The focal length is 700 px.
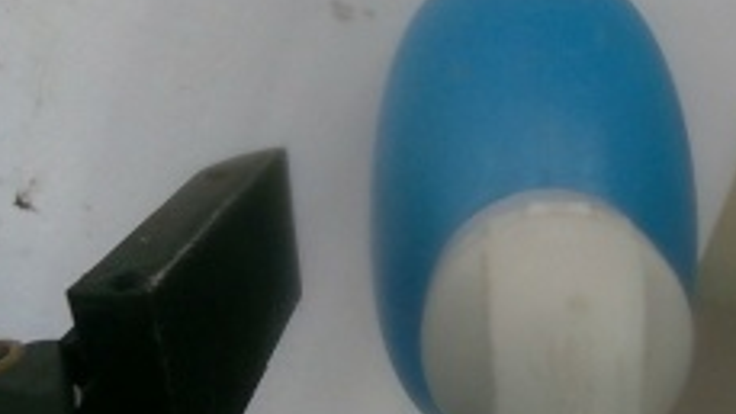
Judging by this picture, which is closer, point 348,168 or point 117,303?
point 117,303

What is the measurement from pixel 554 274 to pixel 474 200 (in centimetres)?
1.8

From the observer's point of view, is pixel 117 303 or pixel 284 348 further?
pixel 284 348

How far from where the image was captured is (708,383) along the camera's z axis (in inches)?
37.13

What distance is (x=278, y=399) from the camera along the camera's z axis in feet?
0.980

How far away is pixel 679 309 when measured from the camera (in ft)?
0.256

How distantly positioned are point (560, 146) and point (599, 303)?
0.085 ft

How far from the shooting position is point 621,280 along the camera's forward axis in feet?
0.242

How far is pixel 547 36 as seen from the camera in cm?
10.0

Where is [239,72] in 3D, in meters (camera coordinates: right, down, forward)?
(-0.046, -0.050, 0.268)

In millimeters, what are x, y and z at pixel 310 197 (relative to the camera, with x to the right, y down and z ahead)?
(-21, -4, 276)

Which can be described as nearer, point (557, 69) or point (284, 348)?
point (557, 69)

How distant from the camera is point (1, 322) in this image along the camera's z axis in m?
0.306

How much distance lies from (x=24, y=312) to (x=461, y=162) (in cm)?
26.0

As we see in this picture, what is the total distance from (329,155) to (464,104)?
0.175 m

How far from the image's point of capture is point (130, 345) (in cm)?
7.6

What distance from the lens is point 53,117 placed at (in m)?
0.283

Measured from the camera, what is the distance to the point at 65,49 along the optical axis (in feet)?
0.904

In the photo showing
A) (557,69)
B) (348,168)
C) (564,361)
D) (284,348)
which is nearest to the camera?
(564,361)

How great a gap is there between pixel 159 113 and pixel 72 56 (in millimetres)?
37

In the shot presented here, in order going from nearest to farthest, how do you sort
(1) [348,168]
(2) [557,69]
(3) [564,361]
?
(3) [564,361]
(2) [557,69]
(1) [348,168]

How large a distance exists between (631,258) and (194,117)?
223 mm

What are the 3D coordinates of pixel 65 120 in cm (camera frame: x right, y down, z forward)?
(-11.1, -3.3, 28.2)
